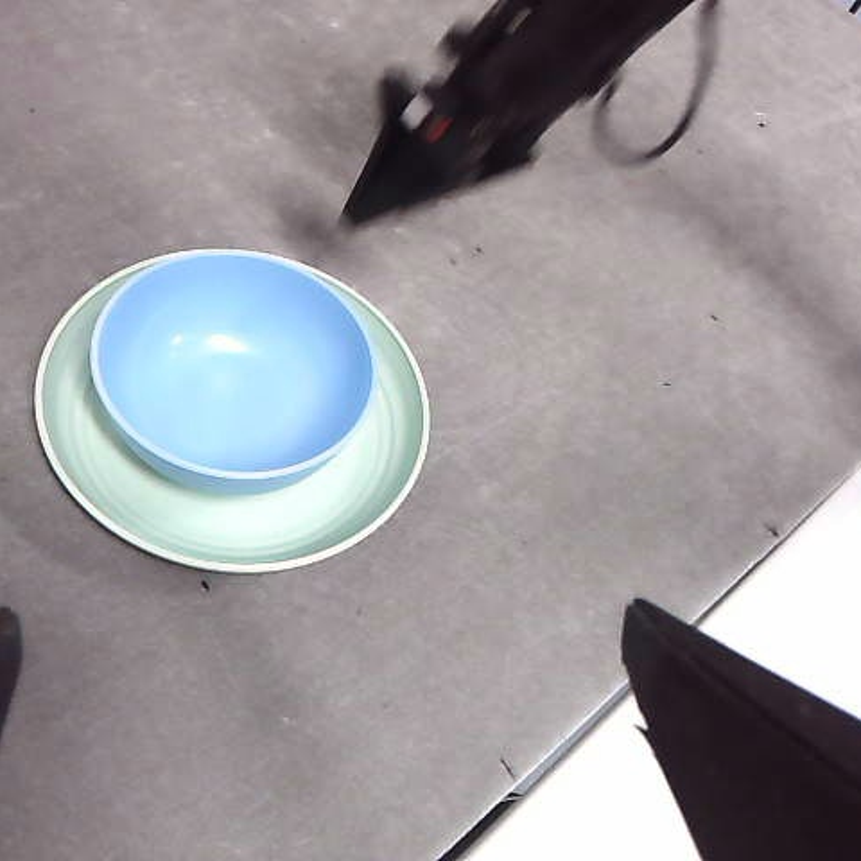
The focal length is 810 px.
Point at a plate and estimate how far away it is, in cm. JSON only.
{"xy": [298, 524], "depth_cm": 39.9}
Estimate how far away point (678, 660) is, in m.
0.10
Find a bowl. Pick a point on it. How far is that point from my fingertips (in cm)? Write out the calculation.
Where the fingertips would meet: pixel (332, 626), depth ~ 12.3 cm
Bowl: pixel (230, 363), depth ~ 44.5 cm
Forward = object depth - fingertip depth = 44.5 - 12.3 = 32.2 cm
Right of the fingertips ~ -5.3 cm
Down from the fingertips ~ -6.7 cm
Distance = sqrt(forward**2 + right**2 + down**2) = sqrt(32.2**2 + (-5.3)**2 + (-6.7)**2) = 33.3 cm
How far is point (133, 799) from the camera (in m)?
0.33
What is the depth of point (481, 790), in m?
0.36
